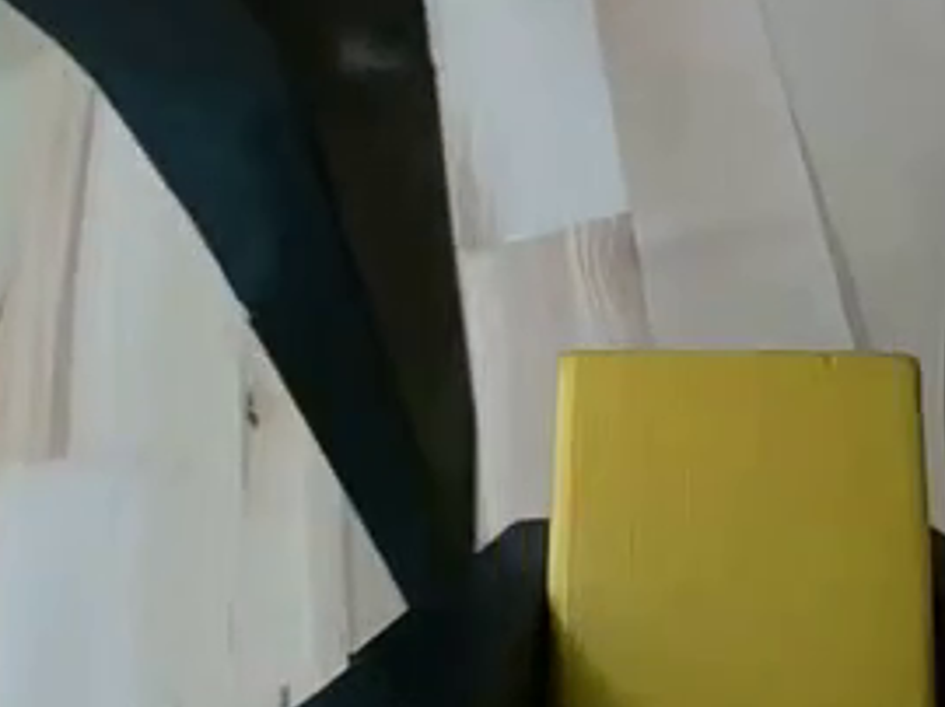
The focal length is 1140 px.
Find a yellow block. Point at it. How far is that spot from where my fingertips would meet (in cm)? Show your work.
Where the fingertips would meet: at (727, 580), depth ≈ 11.0 cm
Yellow block: at (740, 544), depth ≈ 8.7 cm
Forward = object depth − fingertip depth = 8.7 − 11.0 = -2.3 cm
Right of the fingertips ≈ -0.1 cm
Down from the fingertips ≈ -0.7 cm
Total distance = √(forward² + right² + down²) = √((-2.3)² + (-0.1)² + (-0.7)²) = 2.4 cm
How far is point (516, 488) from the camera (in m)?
0.26
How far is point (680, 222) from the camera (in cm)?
27.5
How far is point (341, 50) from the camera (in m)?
0.09
